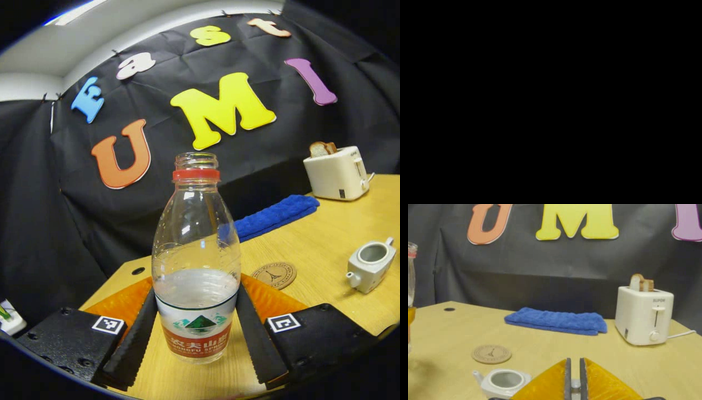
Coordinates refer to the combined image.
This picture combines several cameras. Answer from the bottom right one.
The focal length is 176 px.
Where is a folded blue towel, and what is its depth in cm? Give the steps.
Pixel: (554, 321)
Endpoints: (504, 317), (607, 325)
Span in pixels = sqrt((607 - 504)^2 + (325 - 317)^2) = 103 px
Real span: about 38.4 cm
Distance = focal length * real span / span in pixels = 176 * 38.4 / 103 = 65.6 cm
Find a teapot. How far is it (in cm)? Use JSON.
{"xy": [502, 381], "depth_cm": 19.8}
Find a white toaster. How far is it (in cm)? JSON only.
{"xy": [643, 316], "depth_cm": 43.9}
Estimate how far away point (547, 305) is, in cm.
78.6
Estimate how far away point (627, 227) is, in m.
0.632
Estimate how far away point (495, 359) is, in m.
0.340
